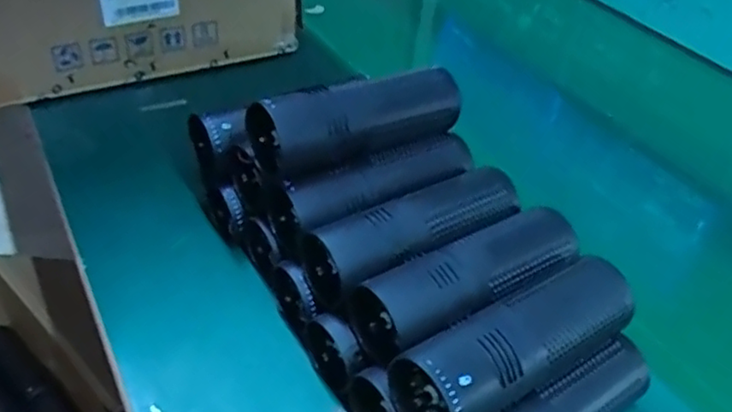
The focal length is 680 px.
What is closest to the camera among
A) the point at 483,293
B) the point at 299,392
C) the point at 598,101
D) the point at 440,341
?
the point at 440,341

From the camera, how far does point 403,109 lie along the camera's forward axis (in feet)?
1.715

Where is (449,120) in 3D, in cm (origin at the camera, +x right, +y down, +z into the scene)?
(6.7, -6.9, 54.2)

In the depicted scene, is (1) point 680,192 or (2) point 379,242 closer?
(2) point 379,242

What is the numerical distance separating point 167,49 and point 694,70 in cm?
153.9

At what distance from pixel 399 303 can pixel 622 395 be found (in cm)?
15.9

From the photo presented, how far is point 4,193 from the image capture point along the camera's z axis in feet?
5.495

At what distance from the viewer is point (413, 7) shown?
1666 millimetres

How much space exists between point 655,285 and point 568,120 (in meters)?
0.572

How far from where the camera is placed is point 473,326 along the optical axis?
1.292ft

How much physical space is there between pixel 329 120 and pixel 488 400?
22.4cm

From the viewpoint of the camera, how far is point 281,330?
502 mm

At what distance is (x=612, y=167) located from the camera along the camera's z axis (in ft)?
6.702

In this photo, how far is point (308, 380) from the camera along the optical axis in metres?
0.469

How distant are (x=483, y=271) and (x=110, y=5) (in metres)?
0.511

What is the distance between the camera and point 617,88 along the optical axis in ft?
6.777

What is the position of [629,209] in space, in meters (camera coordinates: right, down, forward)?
(0.787, 0.011, 2.015)

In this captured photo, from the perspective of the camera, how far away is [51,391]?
984mm

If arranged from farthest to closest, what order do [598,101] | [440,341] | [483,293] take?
[598,101] → [483,293] → [440,341]

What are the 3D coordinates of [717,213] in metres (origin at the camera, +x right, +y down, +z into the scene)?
(0.975, 0.020, 1.871)

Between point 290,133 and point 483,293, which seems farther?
point 290,133

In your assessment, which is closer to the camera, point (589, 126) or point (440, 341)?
point (440, 341)

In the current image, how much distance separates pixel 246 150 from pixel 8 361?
2.502 feet
